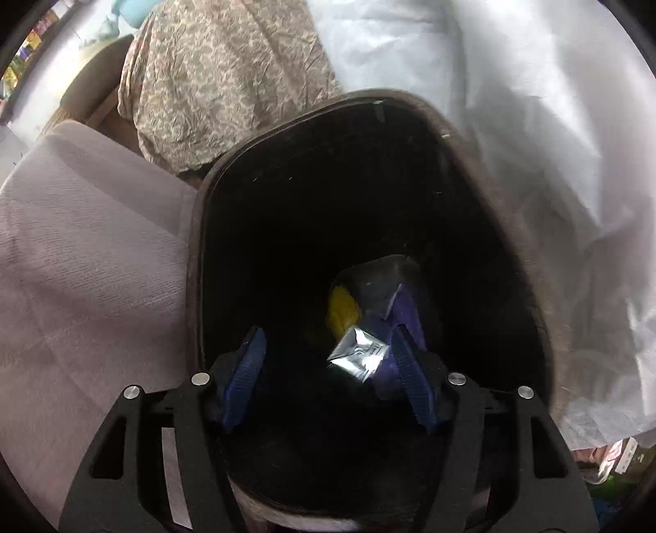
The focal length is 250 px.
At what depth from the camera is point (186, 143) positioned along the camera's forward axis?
0.53 m

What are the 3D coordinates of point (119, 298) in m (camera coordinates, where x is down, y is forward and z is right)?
(0.021, 0.115, -0.129)

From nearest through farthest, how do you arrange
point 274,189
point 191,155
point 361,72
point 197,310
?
1. point 197,310
2. point 274,189
3. point 361,72
4. point 191,155

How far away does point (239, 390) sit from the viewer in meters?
0.07

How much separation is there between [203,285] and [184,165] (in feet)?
1.96

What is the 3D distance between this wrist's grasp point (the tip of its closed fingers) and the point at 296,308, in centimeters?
15.4

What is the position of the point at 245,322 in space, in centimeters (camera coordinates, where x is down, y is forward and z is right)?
(4.6, 18.9, -6.6)

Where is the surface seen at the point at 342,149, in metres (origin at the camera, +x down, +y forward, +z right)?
(-0.104, 0.211, 0.012)

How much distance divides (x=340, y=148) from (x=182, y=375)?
8.77 inches

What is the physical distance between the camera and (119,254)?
0.412ft

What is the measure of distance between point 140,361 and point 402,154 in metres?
0.26

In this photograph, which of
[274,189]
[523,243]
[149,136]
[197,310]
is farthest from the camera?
[149,136]

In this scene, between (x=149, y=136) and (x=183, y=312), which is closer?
(x=183, y=312)

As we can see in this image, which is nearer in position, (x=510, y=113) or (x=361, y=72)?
(x=510, y=113)

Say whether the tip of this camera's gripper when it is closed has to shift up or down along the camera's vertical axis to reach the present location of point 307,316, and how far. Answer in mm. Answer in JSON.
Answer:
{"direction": "down", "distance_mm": 25}

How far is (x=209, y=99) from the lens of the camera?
473mm

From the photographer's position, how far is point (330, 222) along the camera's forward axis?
28.3cm

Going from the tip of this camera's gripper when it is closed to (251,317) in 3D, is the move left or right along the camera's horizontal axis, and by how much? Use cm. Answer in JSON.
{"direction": "left", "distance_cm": 6.5}

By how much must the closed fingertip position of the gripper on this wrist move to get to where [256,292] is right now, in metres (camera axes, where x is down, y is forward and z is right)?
(-0.012, 0.088, -0.066)

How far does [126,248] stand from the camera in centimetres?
13.4

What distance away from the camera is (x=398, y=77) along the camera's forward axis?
0.772 ft

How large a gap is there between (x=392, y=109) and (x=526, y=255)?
14.8 cm

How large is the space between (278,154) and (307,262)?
148 mm

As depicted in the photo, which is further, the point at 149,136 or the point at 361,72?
the point at 149,136

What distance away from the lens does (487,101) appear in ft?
0.48

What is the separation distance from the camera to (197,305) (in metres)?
0.15
